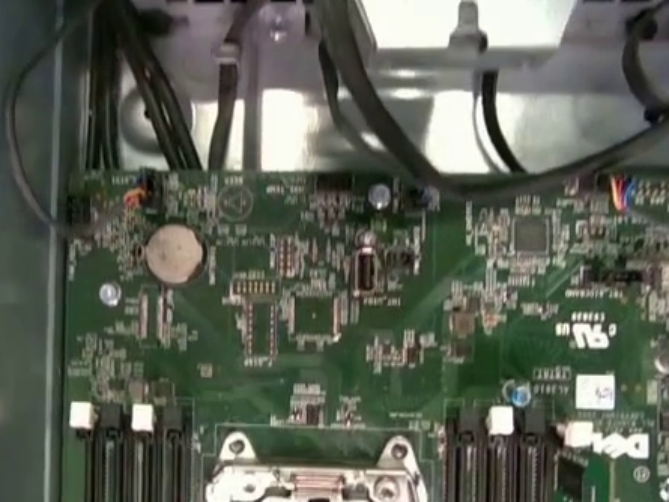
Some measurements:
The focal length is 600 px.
Question: For a two-finger grasp, how wide is the round coin battery? (in mm)
Answer: roughly 21 millimeters

Question: How far are the round coin battery located at (173, 251) and the green circuit board located at (301, 293) from each other? (in mm)
Answer: roughly 46 millimeters

